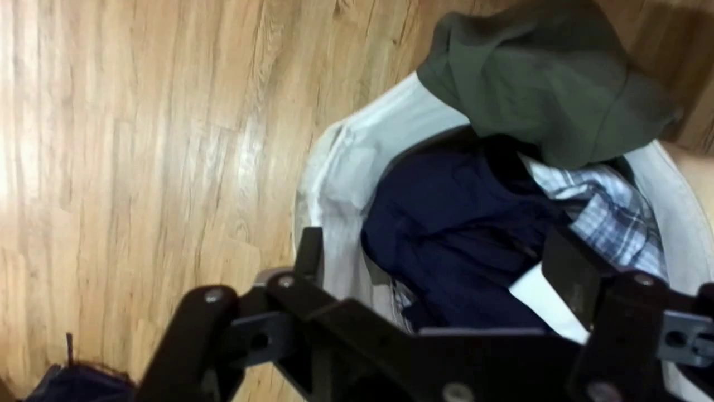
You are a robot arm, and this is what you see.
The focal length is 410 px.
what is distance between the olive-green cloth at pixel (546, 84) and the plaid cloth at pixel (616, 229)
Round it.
~0.17 metres

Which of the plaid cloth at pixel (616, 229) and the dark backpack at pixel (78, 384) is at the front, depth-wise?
the plaid cloth

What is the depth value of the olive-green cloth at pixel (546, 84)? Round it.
~0.24 metres

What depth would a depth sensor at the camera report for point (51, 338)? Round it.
~1.58 metres

